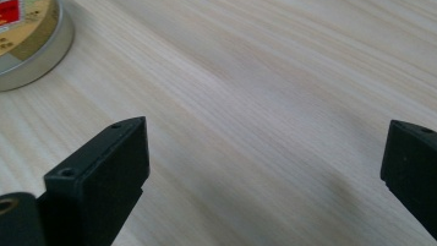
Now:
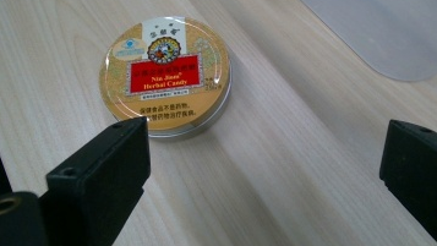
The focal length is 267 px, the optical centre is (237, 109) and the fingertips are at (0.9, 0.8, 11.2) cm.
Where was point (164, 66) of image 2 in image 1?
out of view
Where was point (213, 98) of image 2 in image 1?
[33, 27]
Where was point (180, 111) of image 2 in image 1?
out of view
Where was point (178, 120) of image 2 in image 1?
out of view
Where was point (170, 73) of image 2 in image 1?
out of view
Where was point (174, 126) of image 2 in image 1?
out of view
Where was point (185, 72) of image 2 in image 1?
[5, 14]
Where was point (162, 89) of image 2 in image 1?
out of view
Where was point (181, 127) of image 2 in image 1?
[0, 59]
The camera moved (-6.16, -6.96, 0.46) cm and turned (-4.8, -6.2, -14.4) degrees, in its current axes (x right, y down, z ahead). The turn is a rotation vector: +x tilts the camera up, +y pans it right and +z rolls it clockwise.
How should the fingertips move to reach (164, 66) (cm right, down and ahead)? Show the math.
In image 1: out of view, so can't triangulate
Depth by eye ≈ 14.2 cm
Right of the camera = (x - centre x) * depth / focal length = (164 - 237) * 14.2 / 267 = -3.9 cm
Down from the camera = (y - centre y) * depth / focal length = (66 - 109) * 14.2 / 267 = -2.3 cm
From the fingertips = (right, down, depth) - fingertips = (-3.9, -2.3, 14.2) - (0.9, 0.8, 11.2) = (-4.8, -3.1, 3.0) cm
Would the fingertips close on that exact spot? no
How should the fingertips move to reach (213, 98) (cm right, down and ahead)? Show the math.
In image 1: (33, 27)
Lens distortion: small
Corrected for the turn = (33, 27) rotated by (4.8, 6.2, 14.4) degrees = (97, -35)
Disparity in y = -35 - 98 = -133 px
Pixels from centre = -35 - 109 = -144 px
Depth = (focal length * move down - pixels from centre * move ahead) / disparity = (267 * (-6.96) - (-144) * 0.46) / (-133) = (-1858.32 - (-66.24)) / (-133) = -1792.08 / (-133) = 13.5 cm
Right of the camera = (x - centre x) * depth / focal length = (213 - 237) * 13.5 / 267 = -1.2 cm
Down from the camera = (y - centre y) * depth / focal length = (98 - 109) * 13.5 / 267 = -0.6 cm
From the fingertips = (right, down, depth) - fingertips = (-1.2, -0.6, 13.5) - (0.9, 0.8, 11.2) = (-2.1, -1.4, 2.3) cm
Would the fingertips close on that exact spot? no
